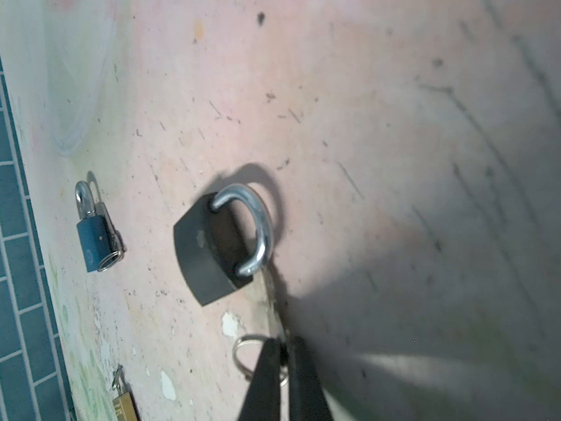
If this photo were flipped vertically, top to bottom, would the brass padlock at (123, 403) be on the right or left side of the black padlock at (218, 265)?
left

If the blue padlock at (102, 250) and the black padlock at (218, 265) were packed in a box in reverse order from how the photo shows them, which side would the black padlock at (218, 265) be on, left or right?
left

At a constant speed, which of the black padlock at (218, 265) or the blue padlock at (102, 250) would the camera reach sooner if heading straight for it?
the black padlock

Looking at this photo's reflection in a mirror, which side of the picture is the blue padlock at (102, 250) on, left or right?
right

